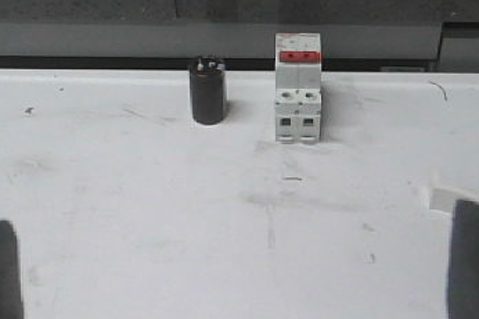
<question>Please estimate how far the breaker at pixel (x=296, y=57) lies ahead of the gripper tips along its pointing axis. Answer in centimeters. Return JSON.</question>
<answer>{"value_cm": 39.7}</answer>
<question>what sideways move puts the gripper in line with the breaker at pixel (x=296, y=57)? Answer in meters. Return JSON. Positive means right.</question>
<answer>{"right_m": 0.048}</answer>
